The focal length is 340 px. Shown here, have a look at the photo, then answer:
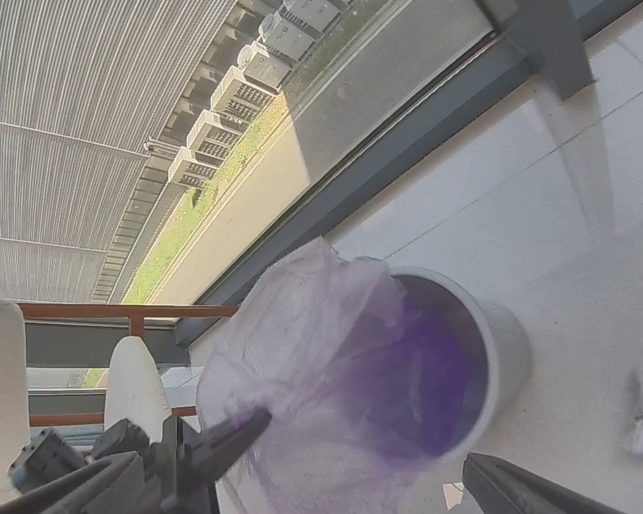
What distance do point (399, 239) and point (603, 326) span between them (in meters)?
0.384

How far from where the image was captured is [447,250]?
0.590m

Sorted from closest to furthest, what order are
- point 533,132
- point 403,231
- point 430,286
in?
point 430,286, point 533,132, point 403,231

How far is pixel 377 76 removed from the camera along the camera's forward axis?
0.597m

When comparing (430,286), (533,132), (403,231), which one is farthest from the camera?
(403,231)

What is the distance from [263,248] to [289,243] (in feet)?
0.367

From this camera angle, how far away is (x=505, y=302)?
50.2 cm

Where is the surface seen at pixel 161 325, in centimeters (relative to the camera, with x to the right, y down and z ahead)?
(-65.4, 27.2, 129.6)

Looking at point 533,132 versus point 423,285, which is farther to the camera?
point 533,132

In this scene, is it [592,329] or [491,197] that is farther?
[491,197]

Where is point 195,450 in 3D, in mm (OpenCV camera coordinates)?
(-95, 146, 226)

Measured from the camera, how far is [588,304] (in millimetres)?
409

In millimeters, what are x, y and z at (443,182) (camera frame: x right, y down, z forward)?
(225, -139, 614)

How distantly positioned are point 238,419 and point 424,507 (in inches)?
20.06

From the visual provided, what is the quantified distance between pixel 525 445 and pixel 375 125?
2.058ft

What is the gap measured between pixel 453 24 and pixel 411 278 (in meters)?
0.454

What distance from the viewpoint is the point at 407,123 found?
63.0 centimetres

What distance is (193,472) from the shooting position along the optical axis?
210mm

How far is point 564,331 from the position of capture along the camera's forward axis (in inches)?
16.83

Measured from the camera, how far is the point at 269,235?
0.900 m

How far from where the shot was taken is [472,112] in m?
0.561

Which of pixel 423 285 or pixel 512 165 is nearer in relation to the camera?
pixel 423 285

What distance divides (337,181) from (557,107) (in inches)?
17.55
